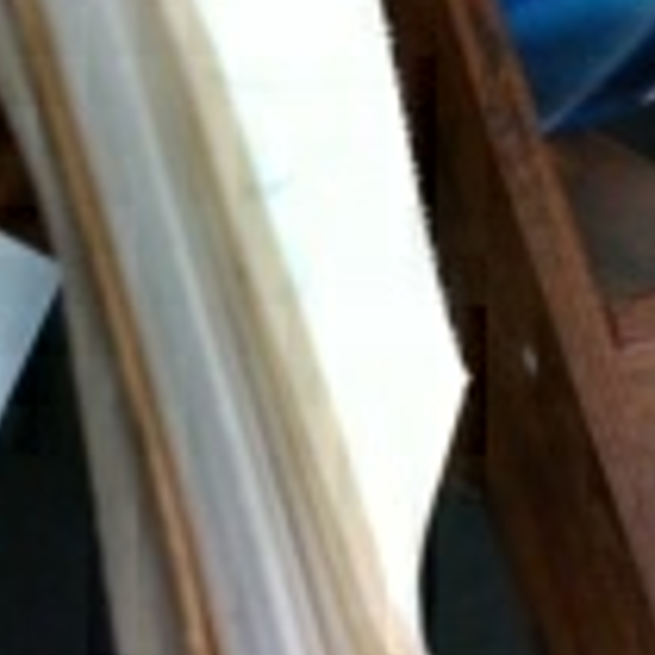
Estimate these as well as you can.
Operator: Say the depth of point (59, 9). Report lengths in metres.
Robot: 0.059 metres
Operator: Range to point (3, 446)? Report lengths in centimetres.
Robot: 58.2 centimetres
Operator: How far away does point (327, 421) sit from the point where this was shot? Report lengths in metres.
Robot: 0.064 metres
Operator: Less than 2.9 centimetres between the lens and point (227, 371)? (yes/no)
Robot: no
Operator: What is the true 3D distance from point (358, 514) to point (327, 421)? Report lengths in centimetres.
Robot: 0.7 centimetres
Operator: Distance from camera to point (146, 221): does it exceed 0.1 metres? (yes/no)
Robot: no
